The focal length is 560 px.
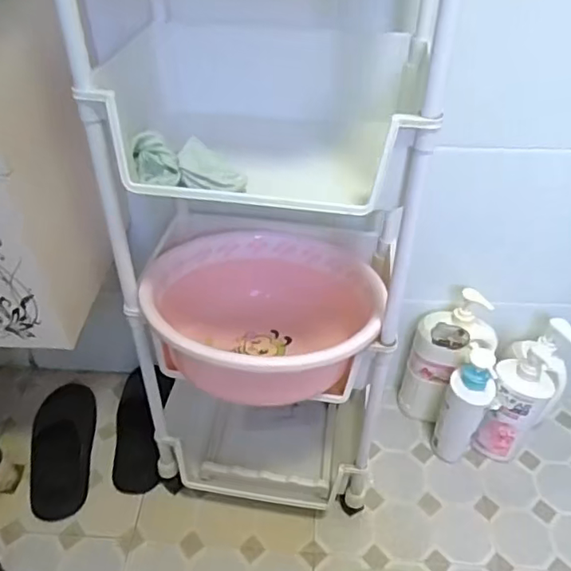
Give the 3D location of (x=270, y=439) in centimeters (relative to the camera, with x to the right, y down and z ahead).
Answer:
(-2.7, 28.2, 103.7)

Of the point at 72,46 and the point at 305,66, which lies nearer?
the point at 72,46

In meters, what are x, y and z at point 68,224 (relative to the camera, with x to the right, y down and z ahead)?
(-0.247, -0.069, 0.641)

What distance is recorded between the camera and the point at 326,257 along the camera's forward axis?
0.828 metres

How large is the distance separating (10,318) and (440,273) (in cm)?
76.3

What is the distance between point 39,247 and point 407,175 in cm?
40.1

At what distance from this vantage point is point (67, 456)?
98.3 cm

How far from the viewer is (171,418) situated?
964 millimetres

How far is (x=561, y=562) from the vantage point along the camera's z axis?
2.942 ft

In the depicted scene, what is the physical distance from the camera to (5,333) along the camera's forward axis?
0.692 meters

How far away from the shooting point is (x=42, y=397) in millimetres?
1105

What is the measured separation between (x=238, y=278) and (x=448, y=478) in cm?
53.9

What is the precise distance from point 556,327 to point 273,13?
25.94 inches

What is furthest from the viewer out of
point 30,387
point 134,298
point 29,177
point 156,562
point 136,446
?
point 30,387

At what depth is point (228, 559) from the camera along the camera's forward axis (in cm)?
89.7

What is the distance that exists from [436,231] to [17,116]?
0.754 meters

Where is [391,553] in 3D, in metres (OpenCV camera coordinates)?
(0.170, 0.429, 0.903)

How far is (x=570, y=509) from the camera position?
963 mm

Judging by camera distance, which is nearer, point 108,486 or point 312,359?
point 312,359

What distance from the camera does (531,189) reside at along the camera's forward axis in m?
0.994

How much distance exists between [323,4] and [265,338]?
0.436 meters

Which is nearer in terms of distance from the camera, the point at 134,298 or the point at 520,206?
the point at 134,298

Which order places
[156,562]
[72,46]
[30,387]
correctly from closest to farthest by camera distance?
1. [72,46]
2. [156,562]
3. [30,387]
